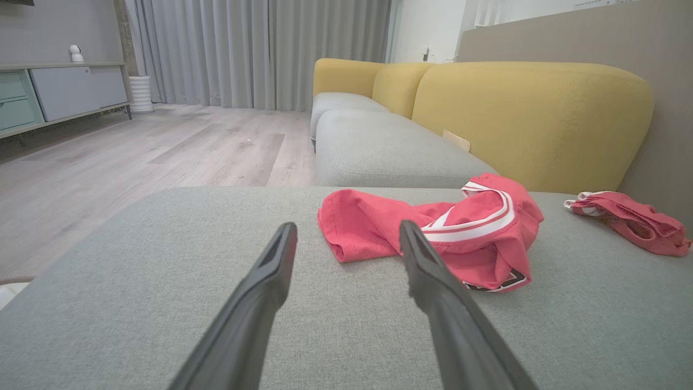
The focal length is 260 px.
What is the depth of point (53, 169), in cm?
135.8
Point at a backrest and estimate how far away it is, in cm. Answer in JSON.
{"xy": [552, 118], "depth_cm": 70.8}
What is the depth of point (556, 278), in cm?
31.6
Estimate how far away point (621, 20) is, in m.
0.776
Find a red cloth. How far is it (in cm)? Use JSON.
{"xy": [479, 231], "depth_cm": 28.0}
